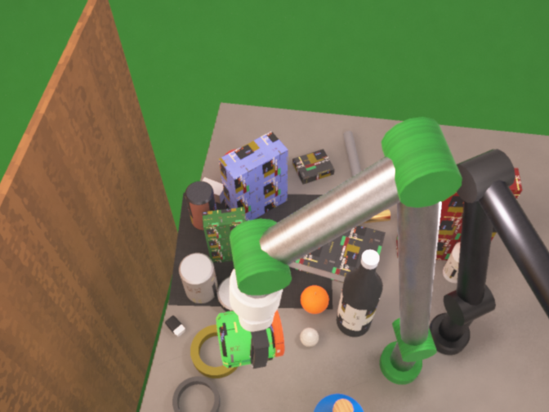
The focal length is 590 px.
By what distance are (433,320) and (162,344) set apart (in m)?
0.588

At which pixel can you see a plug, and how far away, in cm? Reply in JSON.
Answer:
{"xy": [175, 325], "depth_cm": 128.6}

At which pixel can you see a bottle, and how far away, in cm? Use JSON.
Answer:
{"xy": [359, 297], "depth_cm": 112.4}

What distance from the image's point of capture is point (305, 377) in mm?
1242

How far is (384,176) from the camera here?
0.614m

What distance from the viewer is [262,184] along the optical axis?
134.9 centimetres

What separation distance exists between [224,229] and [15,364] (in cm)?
50.1

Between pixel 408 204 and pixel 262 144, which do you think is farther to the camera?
pixel 262 144

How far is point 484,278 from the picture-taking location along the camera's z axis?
3.471ft

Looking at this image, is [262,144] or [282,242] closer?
[282,242]

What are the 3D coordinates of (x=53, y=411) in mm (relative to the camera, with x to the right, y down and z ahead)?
(-522, 486, 1389)

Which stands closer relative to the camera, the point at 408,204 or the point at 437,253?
the point at 408,204

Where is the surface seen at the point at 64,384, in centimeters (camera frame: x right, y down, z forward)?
(-51.2, 43.6, 143.7)

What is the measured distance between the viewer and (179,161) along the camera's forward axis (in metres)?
2.667

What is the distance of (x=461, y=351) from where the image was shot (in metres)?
1.259

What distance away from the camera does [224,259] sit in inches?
54.19

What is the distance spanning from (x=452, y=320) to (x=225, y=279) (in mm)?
490

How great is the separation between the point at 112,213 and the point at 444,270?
0.883 meters

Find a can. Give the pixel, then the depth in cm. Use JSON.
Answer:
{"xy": [199, 201], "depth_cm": 133.2}

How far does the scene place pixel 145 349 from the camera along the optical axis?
2111 millimetres
